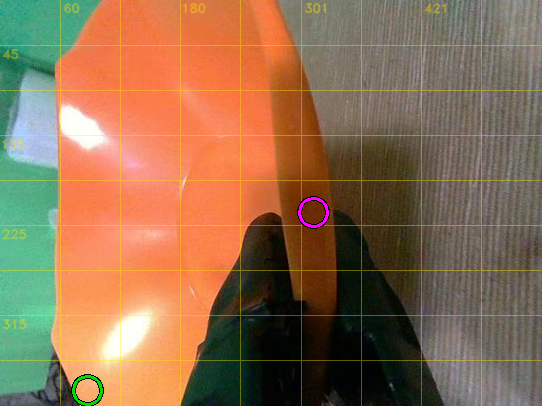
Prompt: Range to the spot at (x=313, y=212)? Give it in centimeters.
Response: The camera is 6.2 centimetres from the spot at (x=313, y=212).

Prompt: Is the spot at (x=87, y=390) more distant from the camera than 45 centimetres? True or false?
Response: false

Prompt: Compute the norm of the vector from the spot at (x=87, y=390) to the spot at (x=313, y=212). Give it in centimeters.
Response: approx 19.3 centimetres

